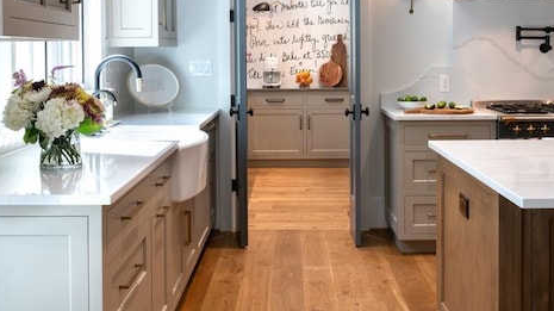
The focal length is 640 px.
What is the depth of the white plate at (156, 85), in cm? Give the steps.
Edge pixels: (127, 85), (180, 85)
Real size ≈ 32.4 cm
Apparent size = 180 − 127 = 53 px
Depth = focal length × real size ÷ apparent size = 640 × 32.4 ÷ 53 = 391.2 cm
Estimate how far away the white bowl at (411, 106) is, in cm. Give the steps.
Edge pixels: (397, 104), (426, 104)
Real size ≈ 18.7 cm
Apparent size = 426 − 397 = 29 px
Depth = focal length × real size ÷ apparent size = 640 × 18.7 ÷ 29 = 412.7 cm
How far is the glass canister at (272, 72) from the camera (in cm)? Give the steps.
Edge pixels: (271, 56), (271, 88)
Real size ≈ 33.2 cm
Apparent size = 88 − 56 = 32 px
Depth = focal length × real size ÷ apparent size = 640 × 33.2 ÷ 32 = 664.0 cm
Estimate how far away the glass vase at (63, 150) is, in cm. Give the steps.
Edge pixels: (40, 150), (81, 150)
Real size ≈ 12.7 cm
Apparent size = 81 − 40 = 41 px
Depth = focal length × real size ÷ apparent size = 640 × 12.7 ÷ 41 = 198.2 cm
